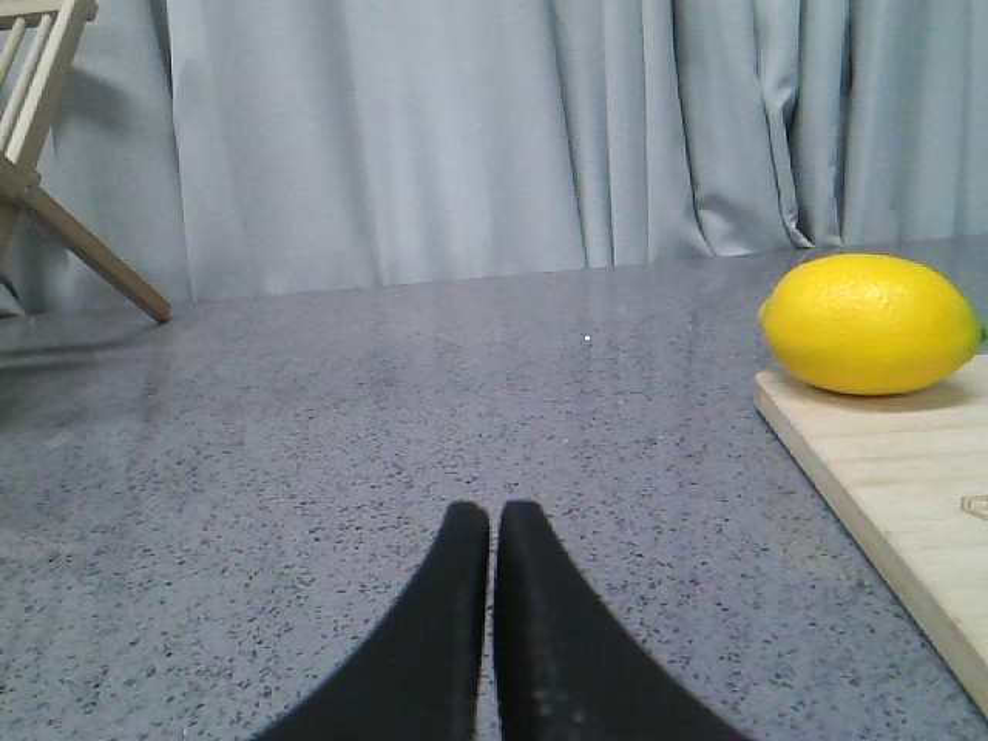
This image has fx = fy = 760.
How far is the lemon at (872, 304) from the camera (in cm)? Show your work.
Actual span ≈ 6.2 cm
Edges: (872, 255), (872, 394)
Span in pixels = 394 - 255 = 139 px
Depth = focal length · actual span / span in pixels = 760 · 6.2 / 139 = 33.9 cm
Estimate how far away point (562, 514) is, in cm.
31.8
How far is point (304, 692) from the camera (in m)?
0.237
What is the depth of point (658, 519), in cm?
30.9
